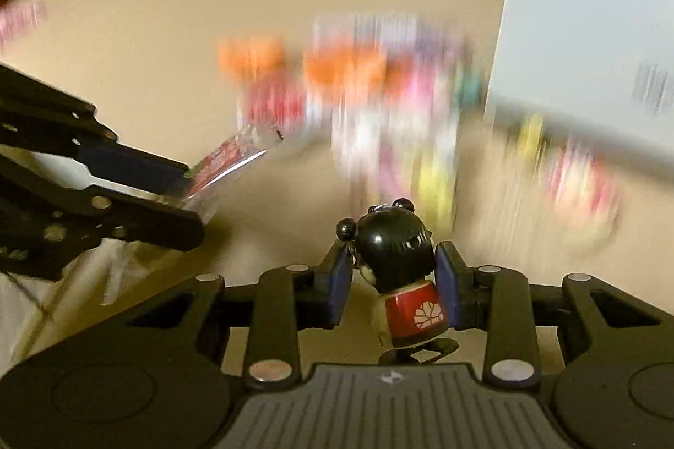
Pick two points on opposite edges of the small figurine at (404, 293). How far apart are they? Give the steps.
Actual span ≈ 4.7 cm
Opposite edges: (374, 206), (423, 349)
Span in pixels = √((423 − 374)² + (349 − 206)²) = 151 px
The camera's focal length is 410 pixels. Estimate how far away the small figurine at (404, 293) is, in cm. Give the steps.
Depth = focal length × actual span ÷ span in pixels = 410 × 4.7 ÷ 151 = 12.8 cm
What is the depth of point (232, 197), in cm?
26.5
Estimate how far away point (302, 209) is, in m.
0.26
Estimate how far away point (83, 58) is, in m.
0.42
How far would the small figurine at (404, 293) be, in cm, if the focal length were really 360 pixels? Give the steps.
Depth = focal length × actual span ÷ span in pixels = 360 × 4.7 ÷ 151 = 11.2 cm
